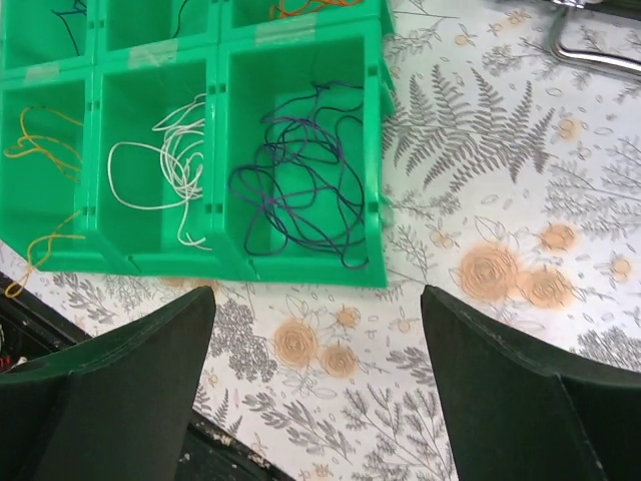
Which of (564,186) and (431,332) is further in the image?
(564,186)

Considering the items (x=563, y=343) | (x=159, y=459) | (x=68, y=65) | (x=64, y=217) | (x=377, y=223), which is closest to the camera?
(x=159, y=459)

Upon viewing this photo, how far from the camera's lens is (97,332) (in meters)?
0.420

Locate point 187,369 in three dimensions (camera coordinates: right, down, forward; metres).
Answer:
(-0.041, 0.038, 0.120)

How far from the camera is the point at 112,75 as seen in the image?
32.5cm

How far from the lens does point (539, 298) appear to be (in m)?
0.291

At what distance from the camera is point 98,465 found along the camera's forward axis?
7.4 cm

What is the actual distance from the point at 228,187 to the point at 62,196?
0.246 metres

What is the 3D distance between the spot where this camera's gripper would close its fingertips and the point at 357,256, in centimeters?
18.6

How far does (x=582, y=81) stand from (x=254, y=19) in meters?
0.257

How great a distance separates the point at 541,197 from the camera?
294mm

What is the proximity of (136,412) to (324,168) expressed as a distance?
0.280 metres

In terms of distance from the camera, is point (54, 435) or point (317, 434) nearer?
point (54, 435)

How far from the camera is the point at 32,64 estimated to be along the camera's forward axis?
381 millimetres

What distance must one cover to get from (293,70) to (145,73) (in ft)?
0.401

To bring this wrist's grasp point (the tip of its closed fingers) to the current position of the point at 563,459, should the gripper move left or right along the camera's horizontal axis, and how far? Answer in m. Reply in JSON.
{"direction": "right", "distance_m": 0.042}

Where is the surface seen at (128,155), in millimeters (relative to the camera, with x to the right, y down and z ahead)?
(-172, -80, 349)

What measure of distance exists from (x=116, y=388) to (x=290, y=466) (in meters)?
0.317

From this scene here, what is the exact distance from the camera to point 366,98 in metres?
0.255

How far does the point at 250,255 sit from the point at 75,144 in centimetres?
26.5

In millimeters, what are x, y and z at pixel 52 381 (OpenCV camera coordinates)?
(-42, 21, 61)

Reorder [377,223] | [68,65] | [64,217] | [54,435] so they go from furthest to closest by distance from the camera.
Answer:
[64,217], [68,65], [377,223], [54,435]

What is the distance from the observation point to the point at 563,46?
285mm

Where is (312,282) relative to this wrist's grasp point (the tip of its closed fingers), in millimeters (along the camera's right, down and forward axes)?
(-5, 10, 163)

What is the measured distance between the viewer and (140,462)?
9.0cm

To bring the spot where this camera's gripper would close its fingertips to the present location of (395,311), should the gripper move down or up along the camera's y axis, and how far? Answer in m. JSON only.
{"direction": "down", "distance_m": 0.035}

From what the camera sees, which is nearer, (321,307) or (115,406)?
(115,406)
